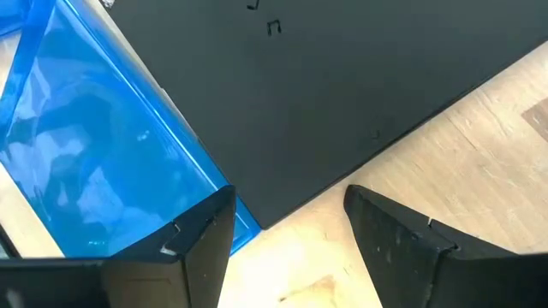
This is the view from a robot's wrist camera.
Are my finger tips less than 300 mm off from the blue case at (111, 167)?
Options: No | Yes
Yes
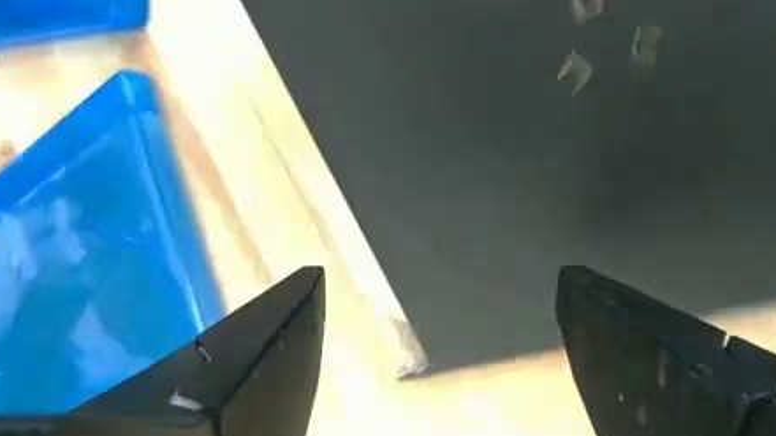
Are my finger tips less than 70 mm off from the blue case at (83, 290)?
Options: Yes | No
No
